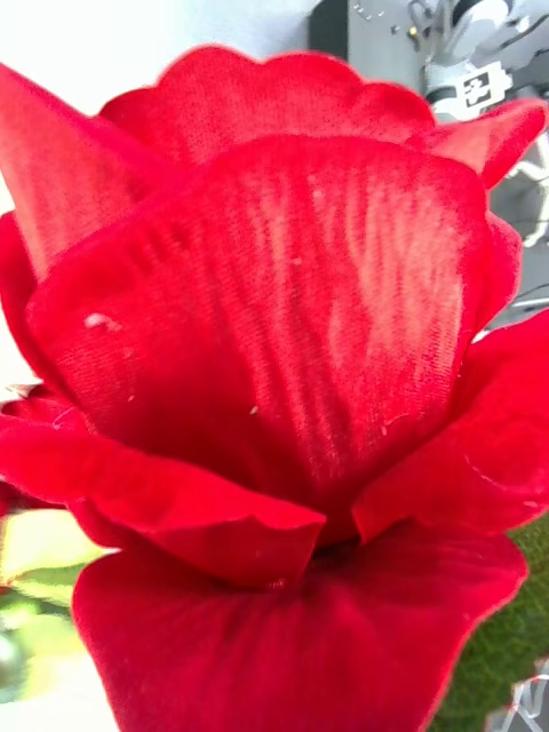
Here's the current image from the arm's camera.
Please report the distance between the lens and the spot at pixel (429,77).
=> From where the picture was taken, the spot at pixel (429,77) is about 1.41 m away.
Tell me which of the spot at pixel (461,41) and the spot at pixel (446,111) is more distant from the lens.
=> Comparing the spot at pixel (446,111) and the spot at pixel (461,41), the more distant object is the spot at pixel (446,111).
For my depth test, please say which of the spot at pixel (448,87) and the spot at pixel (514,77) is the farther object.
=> Between the spot at pixel (448,87) and the spot at pixel (514,77), the more distant from the lens is the spot at pixel (448,87).
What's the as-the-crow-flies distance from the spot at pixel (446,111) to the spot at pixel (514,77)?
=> Between the spot at pixel (446,111) and the spot at pixel (514,77), the distance is 0.33 m.
